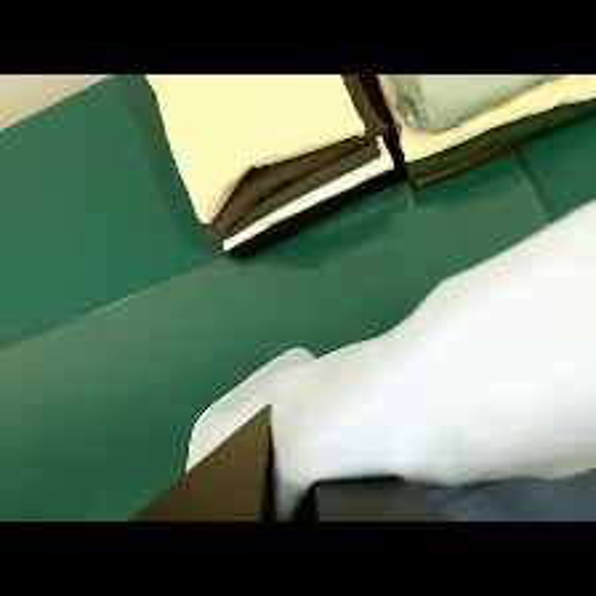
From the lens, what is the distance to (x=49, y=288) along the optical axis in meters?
0.67

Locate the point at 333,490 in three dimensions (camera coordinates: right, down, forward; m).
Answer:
(0.015, 0.032, 0.120)

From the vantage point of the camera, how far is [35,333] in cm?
65.9

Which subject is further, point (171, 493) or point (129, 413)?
point (129, 413)

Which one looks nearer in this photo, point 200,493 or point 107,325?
point 200,493

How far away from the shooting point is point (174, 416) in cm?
57.0

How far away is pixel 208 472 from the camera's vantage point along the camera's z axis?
0.403ft

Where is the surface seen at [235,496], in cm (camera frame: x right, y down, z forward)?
(-0.4, 3.0, 11.2)

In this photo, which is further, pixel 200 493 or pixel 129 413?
pixel 129 413

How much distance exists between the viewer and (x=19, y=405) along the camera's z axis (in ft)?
2.07

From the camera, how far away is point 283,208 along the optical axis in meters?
0.56

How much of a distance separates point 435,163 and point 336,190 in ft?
0.30

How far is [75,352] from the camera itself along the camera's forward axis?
63.6cm

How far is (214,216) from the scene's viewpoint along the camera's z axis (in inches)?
22.61

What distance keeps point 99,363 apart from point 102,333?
32mm

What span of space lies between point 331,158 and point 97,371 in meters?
0.31

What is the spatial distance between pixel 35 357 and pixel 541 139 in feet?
1.77

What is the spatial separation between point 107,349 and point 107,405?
6.1 cm

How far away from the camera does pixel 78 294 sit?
65.9cm

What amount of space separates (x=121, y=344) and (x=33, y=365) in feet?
0.34

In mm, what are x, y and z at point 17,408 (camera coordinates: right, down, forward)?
(-249, 80, 630)
